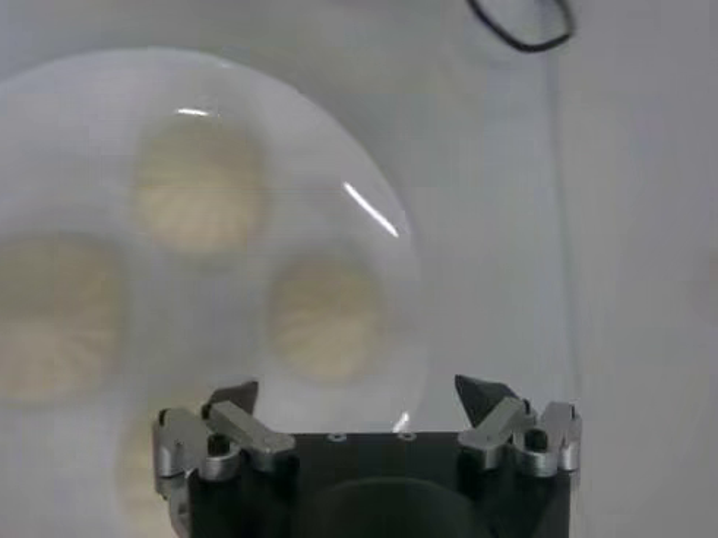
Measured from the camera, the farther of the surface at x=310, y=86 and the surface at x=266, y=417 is the surface at x=310, y=86.
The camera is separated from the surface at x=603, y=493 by 464 mm.
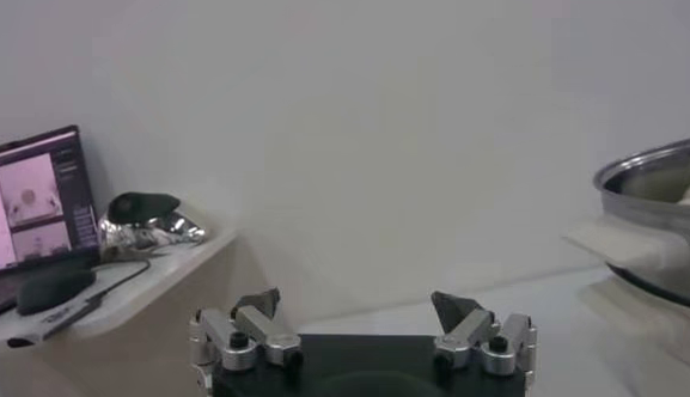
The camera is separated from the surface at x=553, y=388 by 430 mm.
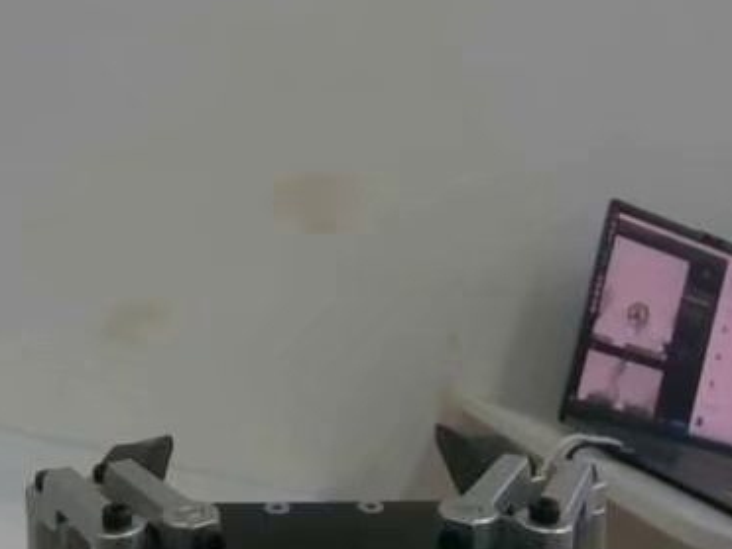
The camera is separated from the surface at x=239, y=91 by 694 mm.
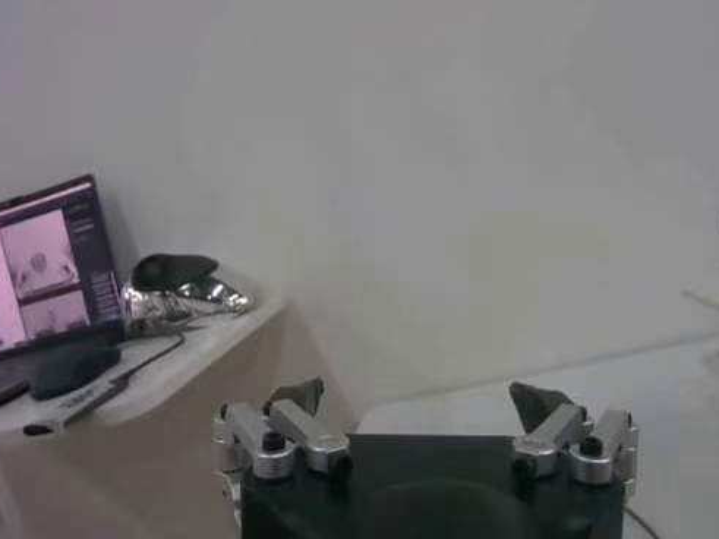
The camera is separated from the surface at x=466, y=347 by 710 mm.
